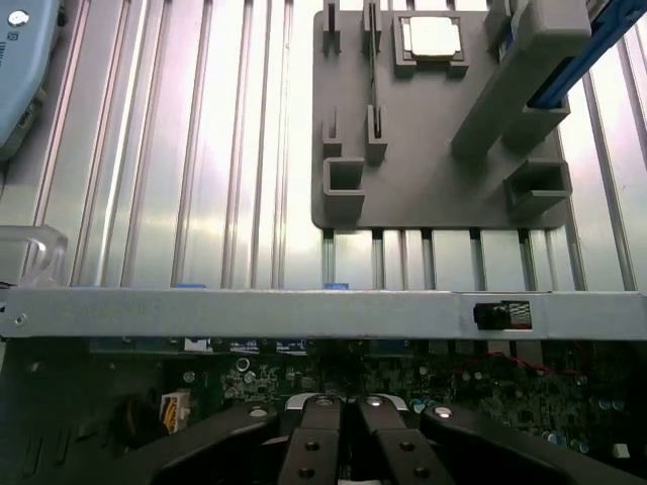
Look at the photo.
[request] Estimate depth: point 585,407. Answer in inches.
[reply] 10.5 in.
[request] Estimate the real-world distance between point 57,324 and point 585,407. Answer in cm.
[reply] 31.2 cm.
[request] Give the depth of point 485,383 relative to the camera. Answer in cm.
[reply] 27.0 cm.
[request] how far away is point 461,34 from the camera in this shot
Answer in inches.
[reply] 14.1 in.
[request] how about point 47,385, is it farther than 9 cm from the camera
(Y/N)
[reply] Y.
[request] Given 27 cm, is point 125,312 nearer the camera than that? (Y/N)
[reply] Y.
